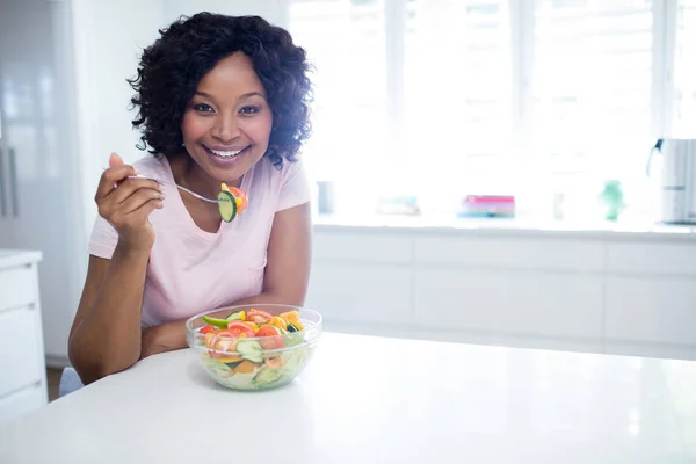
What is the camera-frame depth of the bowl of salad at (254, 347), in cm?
97.1
